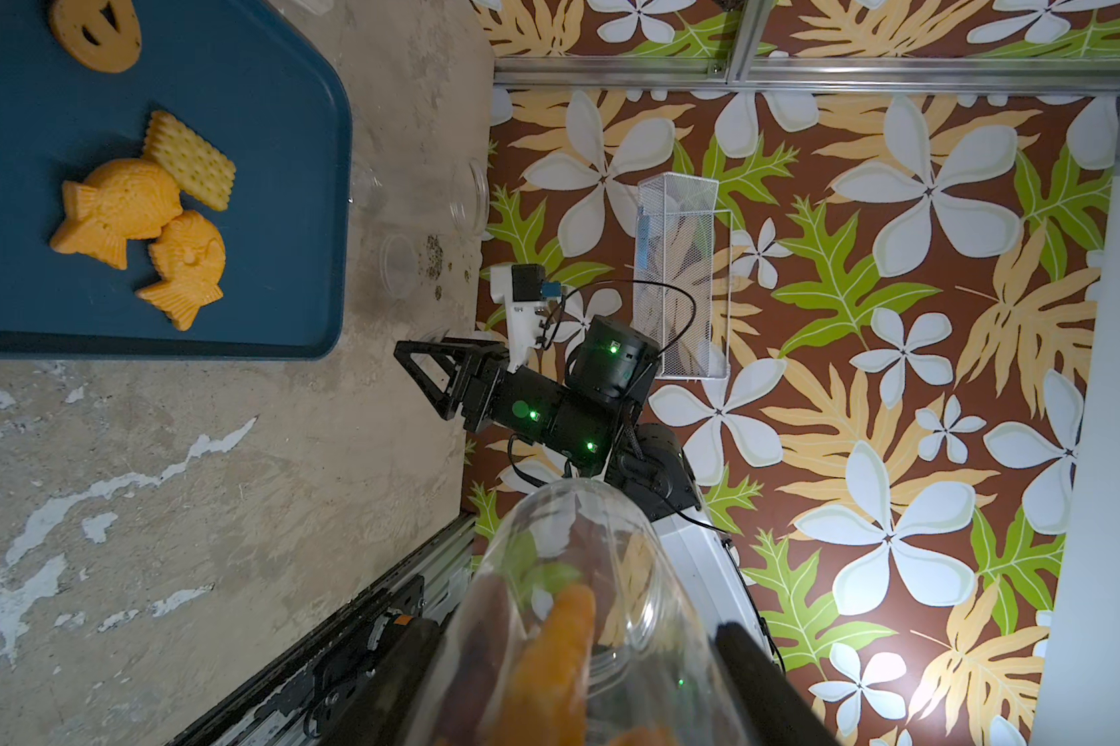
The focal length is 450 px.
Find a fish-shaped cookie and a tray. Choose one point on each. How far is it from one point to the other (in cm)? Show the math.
Fish-shaped cookie: at (123, 204), depth ≈ 22.4 cm
Tray: at (52, 310), depth ≈ 21.4 cm
Difference in the image plane ≈ 5.7 cm
Depth difference = 22.4 − 21.4 = 1.0 cm
Total distance = √(difference in the image plane² + depth difference²) = √(5.7² + 1.0²) = 5.8 cm
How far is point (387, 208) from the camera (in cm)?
47.0
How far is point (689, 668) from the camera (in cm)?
7.3
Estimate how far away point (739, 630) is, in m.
0.09
